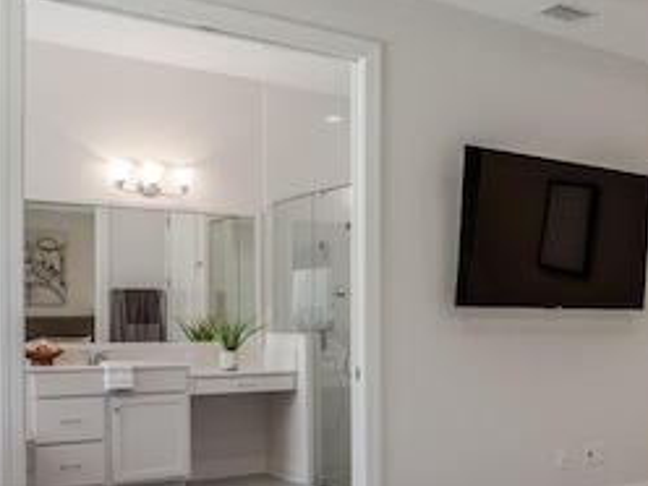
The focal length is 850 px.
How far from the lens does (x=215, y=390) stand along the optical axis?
565cm

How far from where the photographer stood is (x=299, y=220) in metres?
6.05

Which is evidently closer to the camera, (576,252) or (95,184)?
(576,252)

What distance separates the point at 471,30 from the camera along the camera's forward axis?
4280mm

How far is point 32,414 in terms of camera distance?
5.17 m

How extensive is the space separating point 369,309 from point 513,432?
1.05 metres

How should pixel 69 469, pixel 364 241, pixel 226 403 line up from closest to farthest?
pixel 364 241, pixel 69 469, pixel 226 403

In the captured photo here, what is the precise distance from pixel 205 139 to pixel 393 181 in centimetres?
261

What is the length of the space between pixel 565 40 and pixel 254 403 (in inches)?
130

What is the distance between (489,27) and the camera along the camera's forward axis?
433 centimetres

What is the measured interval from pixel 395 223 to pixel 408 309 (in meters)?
0.41

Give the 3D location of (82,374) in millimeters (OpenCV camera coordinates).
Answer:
(-1391, 797, 5309)

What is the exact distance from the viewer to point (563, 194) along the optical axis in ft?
14.2

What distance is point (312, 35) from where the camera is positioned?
12.6 ft

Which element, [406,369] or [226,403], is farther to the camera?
[226,403]

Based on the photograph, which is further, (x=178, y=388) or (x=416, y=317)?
(x=178, y=388)

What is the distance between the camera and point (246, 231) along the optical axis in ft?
20.9

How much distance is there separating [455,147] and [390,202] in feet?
1.58

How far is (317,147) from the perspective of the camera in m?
6.21

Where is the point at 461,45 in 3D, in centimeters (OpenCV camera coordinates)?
(69, -96, 424)

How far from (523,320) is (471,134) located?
0.98 m

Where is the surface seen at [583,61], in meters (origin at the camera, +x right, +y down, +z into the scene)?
(1.43, -1.00, 4.61)

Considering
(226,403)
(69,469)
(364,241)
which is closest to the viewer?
(364,241)
